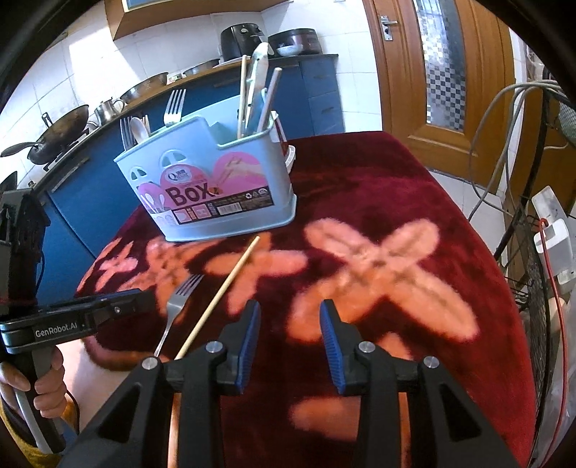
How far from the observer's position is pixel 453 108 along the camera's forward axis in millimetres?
826

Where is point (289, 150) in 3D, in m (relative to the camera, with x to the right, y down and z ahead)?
(0.001, -0.167, 0.345)

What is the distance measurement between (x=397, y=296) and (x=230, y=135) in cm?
23.3

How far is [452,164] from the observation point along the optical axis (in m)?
1.061

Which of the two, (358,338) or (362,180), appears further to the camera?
(362,180)

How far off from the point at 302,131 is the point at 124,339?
122.6 centimetres

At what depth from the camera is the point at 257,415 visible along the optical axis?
10.9 cm

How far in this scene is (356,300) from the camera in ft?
0.505

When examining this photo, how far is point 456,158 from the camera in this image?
1.015 metres

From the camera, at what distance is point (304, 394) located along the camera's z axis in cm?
11.4

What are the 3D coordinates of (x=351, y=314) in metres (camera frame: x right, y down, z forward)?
(0.044, 0.045, 0.147)

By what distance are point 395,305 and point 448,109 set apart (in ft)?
4.682

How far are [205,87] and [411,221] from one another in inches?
31.81

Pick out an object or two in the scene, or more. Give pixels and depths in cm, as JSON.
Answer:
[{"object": "plush maroon cloth", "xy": [378, 187], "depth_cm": 25.6}, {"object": "pale blue plastic utensil box", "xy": [216, 187], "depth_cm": 20.9}]

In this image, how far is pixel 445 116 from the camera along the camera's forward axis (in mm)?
897

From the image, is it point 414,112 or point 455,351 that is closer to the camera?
point 455,351

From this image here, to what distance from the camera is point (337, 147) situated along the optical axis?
36.8cm

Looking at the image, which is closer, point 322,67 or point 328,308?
point 328,308
